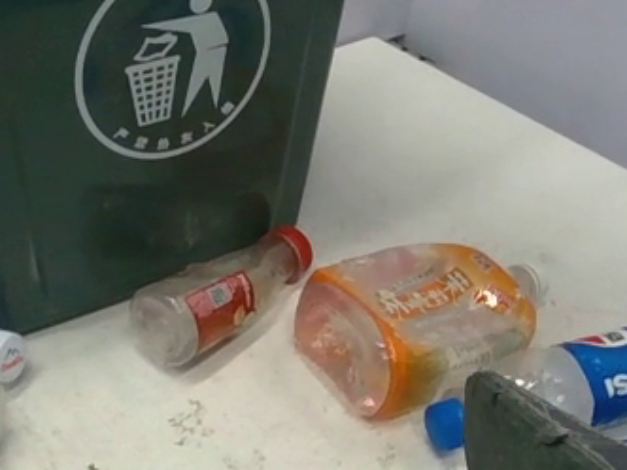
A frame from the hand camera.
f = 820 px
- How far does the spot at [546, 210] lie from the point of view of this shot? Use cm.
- about 73.9 cm
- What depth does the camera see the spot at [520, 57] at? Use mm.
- about 926 mm
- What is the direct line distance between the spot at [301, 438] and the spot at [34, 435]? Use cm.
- about 16.7 cm
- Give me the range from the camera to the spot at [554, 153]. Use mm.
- about 820 mm
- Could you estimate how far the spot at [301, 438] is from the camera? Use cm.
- about 51.2 cm
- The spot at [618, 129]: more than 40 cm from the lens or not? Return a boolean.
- true
